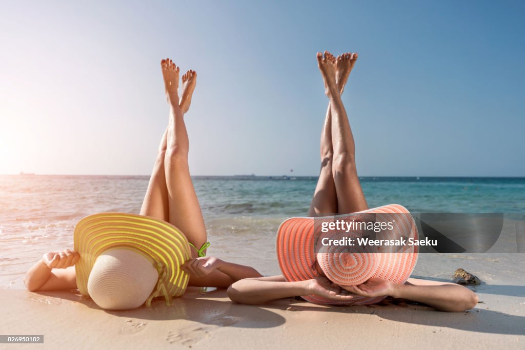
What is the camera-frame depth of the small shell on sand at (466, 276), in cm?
323.6
